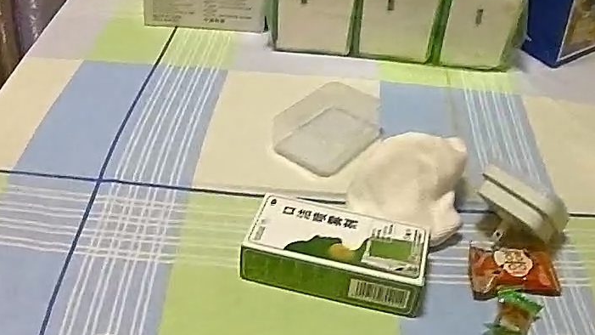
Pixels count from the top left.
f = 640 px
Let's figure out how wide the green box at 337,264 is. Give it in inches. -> 2.4in
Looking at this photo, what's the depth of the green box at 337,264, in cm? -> 38.7cm
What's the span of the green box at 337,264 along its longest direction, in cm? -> 11.4cm
